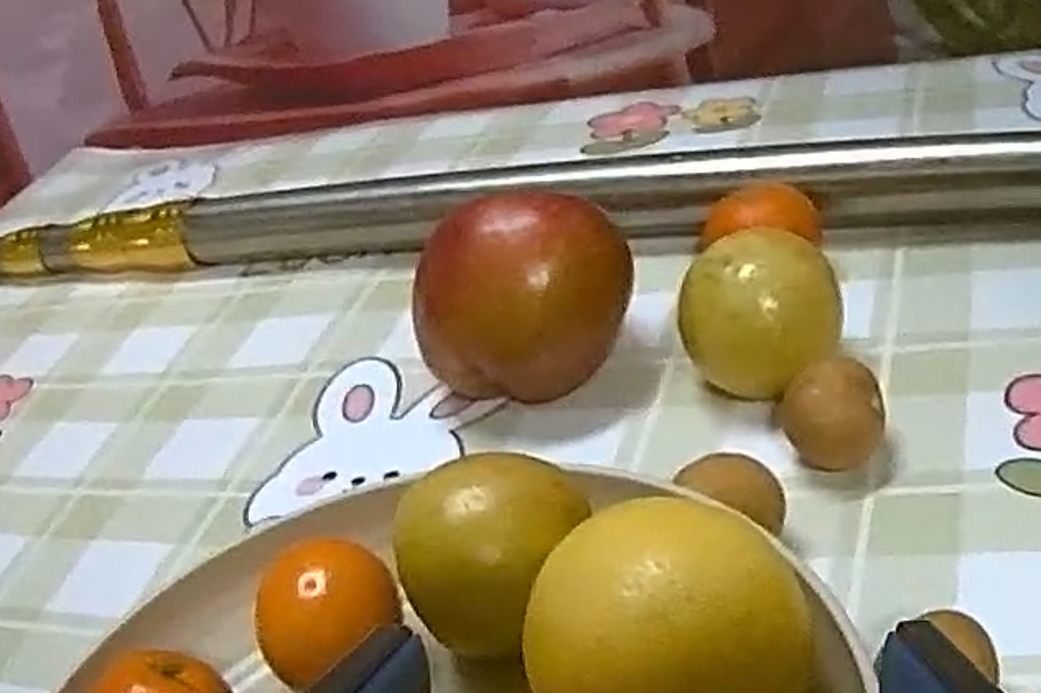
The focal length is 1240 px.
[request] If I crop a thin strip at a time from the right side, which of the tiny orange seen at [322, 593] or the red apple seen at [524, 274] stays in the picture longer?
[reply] the tiny orange
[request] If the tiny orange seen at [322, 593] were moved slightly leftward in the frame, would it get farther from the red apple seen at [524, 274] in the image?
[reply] yes
